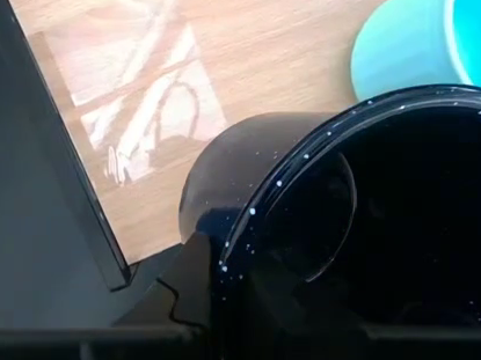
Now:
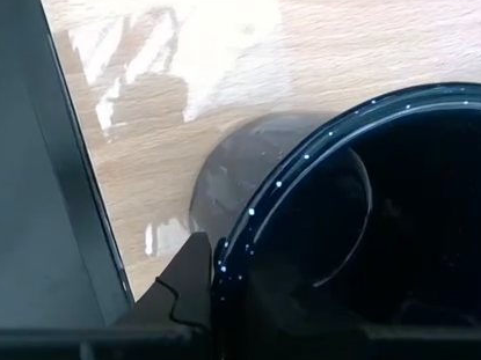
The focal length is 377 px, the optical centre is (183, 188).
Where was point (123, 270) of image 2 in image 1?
[98, 201]
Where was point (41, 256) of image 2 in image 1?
[55, 246]
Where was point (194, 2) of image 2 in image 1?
[121, 4]
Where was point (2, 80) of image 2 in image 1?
[11, 106]
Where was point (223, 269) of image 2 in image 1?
on the gripper
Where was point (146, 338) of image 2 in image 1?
on the gripper
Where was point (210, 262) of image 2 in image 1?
on the gripper
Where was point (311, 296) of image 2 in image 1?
on the gripper
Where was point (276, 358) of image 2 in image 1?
on the gripper
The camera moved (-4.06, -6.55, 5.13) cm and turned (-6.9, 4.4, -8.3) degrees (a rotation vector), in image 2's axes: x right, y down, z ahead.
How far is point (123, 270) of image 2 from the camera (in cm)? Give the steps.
In image 1: (98, 201)
Lens distortion: small
Without the rotation = (98, 201) rotated by (6.9, -4.4, 8.3) degrees = (69, 141)
Shift in y = 141 - 270 = -129 px
Pixels from centre = 141 - 188 = -47 px
Depth = (focal length · move down - pixels from centre · move ahead) / shift = (377 · (-6.55) - (-47) · 5.13) / (-129) = (-2469.35 - (-241.11)) / (-129) = -2228.24 / (-129) = 17.3 cm
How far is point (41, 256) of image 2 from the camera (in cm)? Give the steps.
In image 1: (55, 246)
Lens distortion: small
Without the rotation = (55, 246) rotated by (6.9, -4.4, 8.3) degrees = (19, 180)
Shift in y = 180 - 256 = -76 px
Pixels from centre = 180 - 188 = -8 px
Depth = (focal length · move down - pixels from centre · move ahead) / shift = (377 · (-6.55) - (-8) · 5.13) / (-76) = (-2469.35 - (-41.04)) / (-76) = -2428.31 / (-76) = 32.0 cm
